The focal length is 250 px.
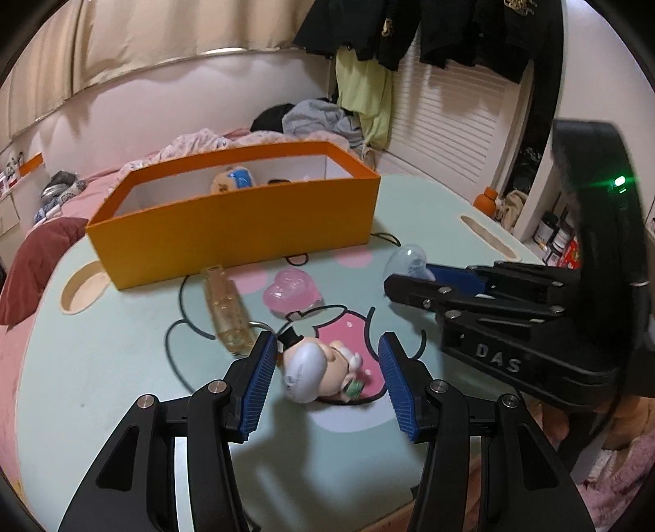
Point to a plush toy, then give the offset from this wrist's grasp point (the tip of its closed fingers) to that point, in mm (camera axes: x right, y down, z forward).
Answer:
[233,181], offset (-96, -132, 108)

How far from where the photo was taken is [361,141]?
3.553 feet

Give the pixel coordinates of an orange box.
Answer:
(237,229)

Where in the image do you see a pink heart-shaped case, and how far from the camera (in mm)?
[290,290], 168 mm

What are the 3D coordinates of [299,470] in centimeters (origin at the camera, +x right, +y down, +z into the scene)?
(-1.3, 9.6, 9.5)

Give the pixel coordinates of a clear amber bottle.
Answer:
(228,310)

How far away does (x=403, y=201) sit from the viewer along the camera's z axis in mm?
314

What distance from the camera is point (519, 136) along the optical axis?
0.495 m

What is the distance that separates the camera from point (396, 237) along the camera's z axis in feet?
0.815

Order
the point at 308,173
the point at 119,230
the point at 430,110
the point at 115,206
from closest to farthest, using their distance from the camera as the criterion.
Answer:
the point at 119,230 → the point at 115,206 → the point at 308,173 → the point at 430,110

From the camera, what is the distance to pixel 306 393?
0.355ft

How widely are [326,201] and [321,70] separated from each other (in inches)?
60.05

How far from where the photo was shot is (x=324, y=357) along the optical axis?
11.1 centimetres

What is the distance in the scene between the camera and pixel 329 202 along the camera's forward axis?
0.619 ft

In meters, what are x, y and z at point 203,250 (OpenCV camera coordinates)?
(-0.094, -0.018, 0.176)

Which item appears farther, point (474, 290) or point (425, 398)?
point (474, 290)

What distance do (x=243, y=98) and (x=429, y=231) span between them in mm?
1395

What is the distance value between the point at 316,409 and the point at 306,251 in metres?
0.132

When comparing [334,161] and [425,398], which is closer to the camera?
[425,398]

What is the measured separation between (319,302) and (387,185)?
251 millimetres

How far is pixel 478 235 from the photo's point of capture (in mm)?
269
